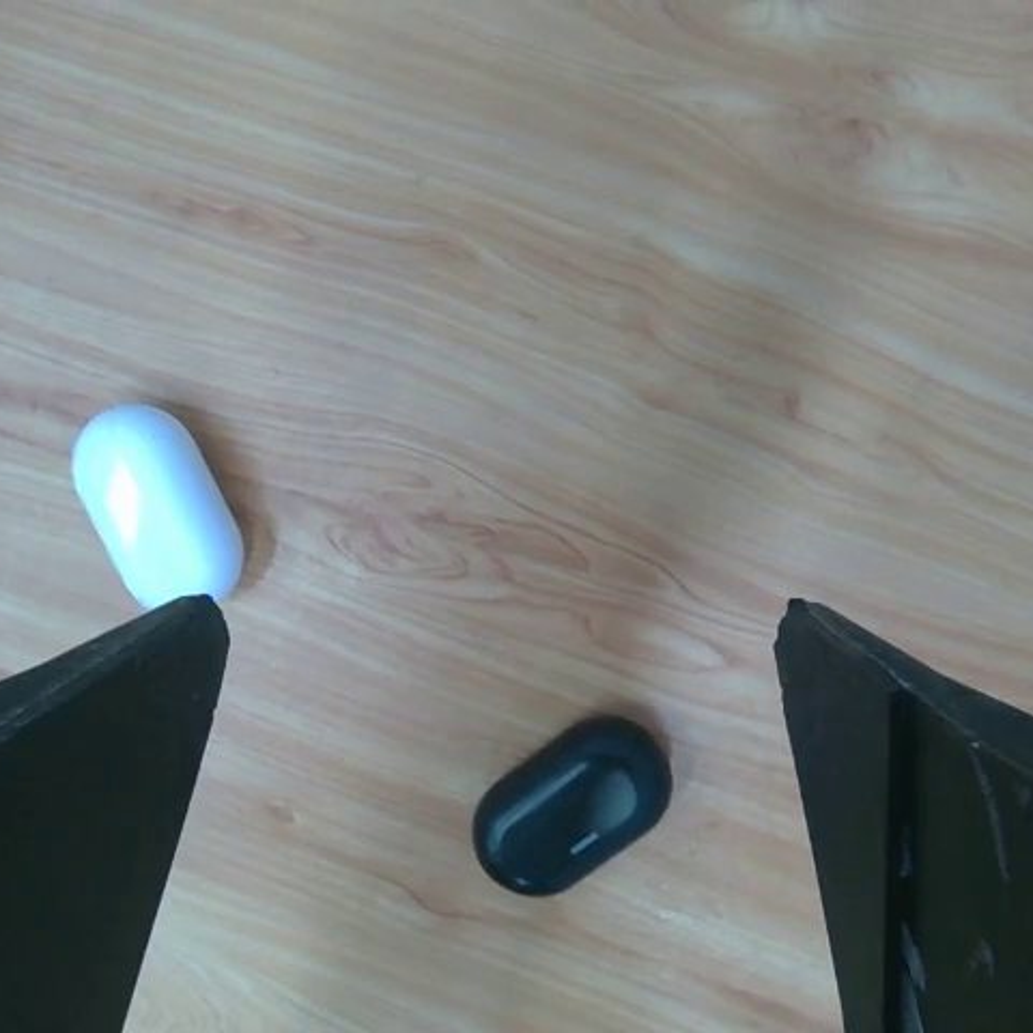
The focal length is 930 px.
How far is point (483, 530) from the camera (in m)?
0.288
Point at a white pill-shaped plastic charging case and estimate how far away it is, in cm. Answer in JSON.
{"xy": [149, 493], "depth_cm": 27.3}
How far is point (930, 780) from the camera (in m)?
0.090
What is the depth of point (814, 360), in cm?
27.0
